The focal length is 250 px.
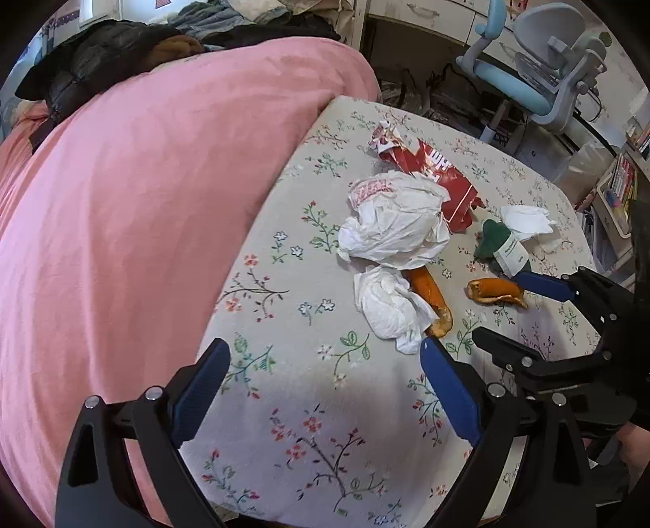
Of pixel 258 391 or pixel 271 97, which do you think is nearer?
pixel 258 391

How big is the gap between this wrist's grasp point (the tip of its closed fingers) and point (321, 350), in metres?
0.024

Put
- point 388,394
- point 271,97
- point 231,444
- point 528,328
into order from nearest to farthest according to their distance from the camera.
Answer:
point 231,444
point 388,394
point 528,328
point 271,97

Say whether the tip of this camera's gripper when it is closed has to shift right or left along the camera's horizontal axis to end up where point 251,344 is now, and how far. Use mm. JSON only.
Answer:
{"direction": "left", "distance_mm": 45}

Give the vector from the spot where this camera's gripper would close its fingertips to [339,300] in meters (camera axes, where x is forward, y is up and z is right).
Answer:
(0.037, 0.016, 0.010)

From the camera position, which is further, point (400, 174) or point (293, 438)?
point (400, 174)

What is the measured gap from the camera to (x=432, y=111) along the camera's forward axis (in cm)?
105.8

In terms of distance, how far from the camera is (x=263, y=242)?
182mm

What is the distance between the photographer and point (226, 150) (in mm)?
194

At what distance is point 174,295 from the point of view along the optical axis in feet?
0.469

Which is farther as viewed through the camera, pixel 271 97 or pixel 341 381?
pixel 271 97

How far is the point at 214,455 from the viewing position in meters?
0.107

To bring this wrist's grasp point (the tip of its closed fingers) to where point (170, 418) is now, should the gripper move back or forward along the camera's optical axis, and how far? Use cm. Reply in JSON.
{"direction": "back", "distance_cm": 7.3}

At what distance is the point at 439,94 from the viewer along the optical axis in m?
1.015

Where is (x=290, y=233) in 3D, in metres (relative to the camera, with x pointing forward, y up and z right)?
(0.190, 0.030, -0.027)

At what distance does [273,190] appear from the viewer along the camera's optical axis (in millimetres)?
210

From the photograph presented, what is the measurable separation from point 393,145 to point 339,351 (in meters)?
0.176

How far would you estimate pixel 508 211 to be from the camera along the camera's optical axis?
0.740 feet

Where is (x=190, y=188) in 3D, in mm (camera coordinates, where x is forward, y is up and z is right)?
(166, 65, -105)

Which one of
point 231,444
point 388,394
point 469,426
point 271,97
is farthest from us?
point 271,97

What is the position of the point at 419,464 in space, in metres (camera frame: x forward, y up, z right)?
(0.116, -0.122, 0.060)

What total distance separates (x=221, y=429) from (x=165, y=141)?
0.234m

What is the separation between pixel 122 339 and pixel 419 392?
192 mm

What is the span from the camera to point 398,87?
39.35 inches

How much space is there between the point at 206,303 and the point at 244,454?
0.101 metres

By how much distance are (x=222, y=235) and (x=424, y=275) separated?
152mm

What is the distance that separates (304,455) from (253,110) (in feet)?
1.008
